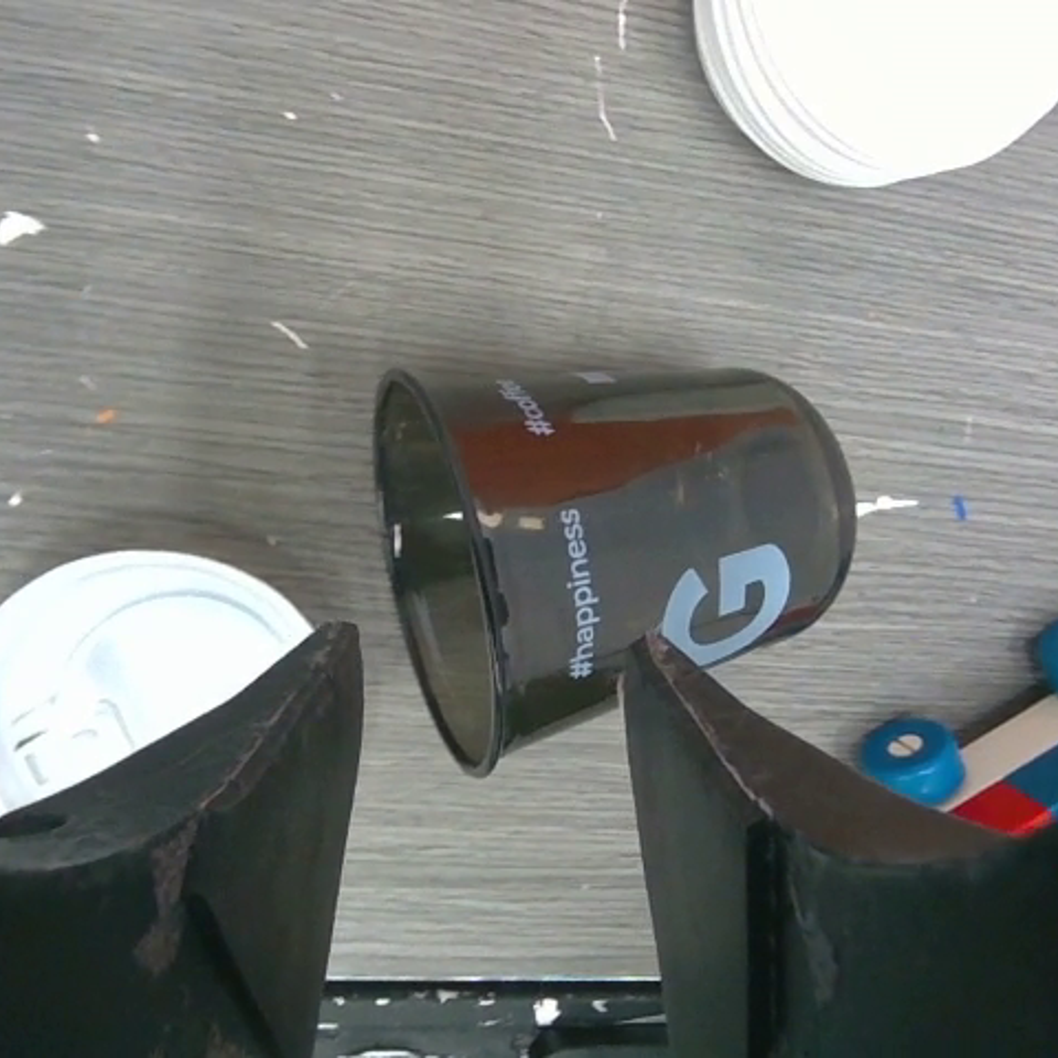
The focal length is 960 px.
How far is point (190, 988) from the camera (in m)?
0.070
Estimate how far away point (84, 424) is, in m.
0.228
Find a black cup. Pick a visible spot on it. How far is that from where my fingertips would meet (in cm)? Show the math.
Where the fingertips would meet: at (491, 657), depth: about 14.9 cm
Black cup: at (616, 505), depth: about 17.7 cm
Ahead = object depth - fingertip depth = 17.7 - 14.9 = 2.8 cm
Right of the fingertips: about 2.2 cm
Down from the fingertips: about -2.5 cm
Straight-line distance = sqrt(ahead^2 + right^2 + down^2) = sqrt(2.8^2 + 2.2^2 + (-2.5)^2) = 4.4 cm
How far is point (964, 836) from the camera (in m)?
0.071
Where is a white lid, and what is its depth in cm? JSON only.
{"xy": [128, 640], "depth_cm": 23.9}
